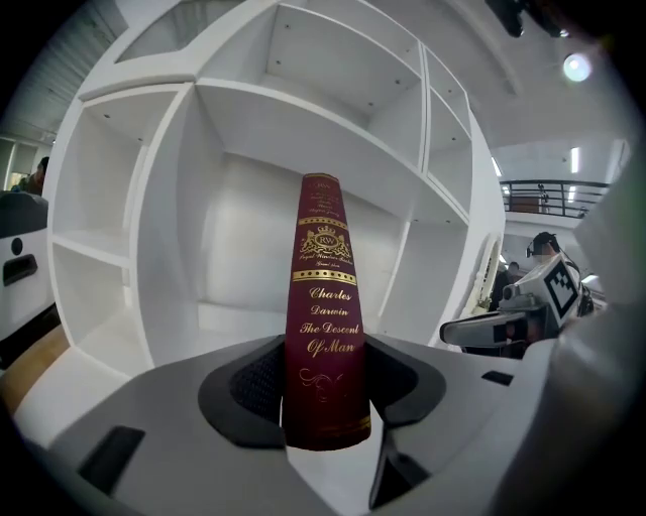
Question: Find the depth of the spot at [442, 143]. Answer in inches. Digits only.
Answer: 15.9

Question: Depth of the spot at [309, 268] from the viewer? Answer in inches. Digits only.
Answer: 4.2

Question: How far does the spot at [197, 318] lie from the point of view of this shot? Answer in inches. Digits only.
Answer: 13.8

